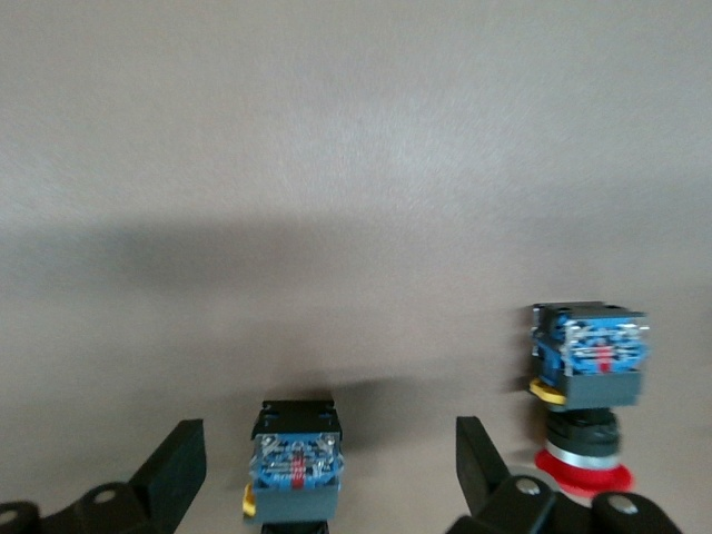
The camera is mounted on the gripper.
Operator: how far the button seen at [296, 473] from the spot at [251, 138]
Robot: about 0.132 metres
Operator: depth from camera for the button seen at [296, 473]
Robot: about 0.164 metres
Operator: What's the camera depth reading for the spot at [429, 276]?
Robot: about 0.187 metres
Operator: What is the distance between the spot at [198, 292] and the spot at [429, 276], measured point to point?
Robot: about 0.098 metres
